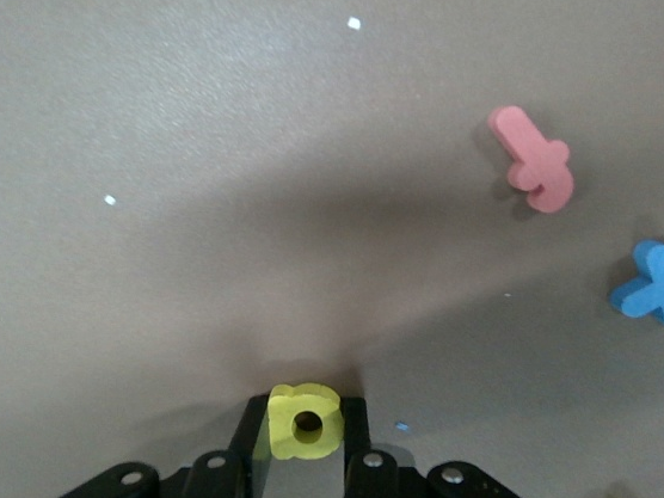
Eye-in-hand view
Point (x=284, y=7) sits 129 mm from the camera.
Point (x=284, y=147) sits 137 mm from the camera.
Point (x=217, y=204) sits 141 mm from the camera.
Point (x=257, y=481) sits 136 mm from the camera.
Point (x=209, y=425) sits 158 mm from the camera.
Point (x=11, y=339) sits 151 mm from the camera.
